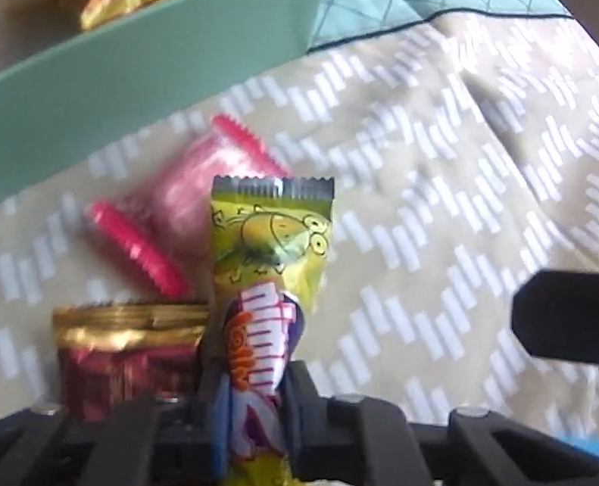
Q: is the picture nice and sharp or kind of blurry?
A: it's kind of blurry, with soft details throughout.
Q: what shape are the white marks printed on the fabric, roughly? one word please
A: rectangular
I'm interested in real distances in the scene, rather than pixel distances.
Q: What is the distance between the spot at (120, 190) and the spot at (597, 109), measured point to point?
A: around 24cm
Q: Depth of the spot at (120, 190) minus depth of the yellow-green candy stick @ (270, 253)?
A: around 4cm
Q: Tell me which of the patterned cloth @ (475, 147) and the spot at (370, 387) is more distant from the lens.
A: the patterned cloth @ (475, 147)
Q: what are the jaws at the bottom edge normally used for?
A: gripping and picking things up
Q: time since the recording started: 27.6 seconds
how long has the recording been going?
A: it's been going for 27.6 seconds.
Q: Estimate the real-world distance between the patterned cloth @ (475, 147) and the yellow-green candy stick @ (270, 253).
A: around 12cm
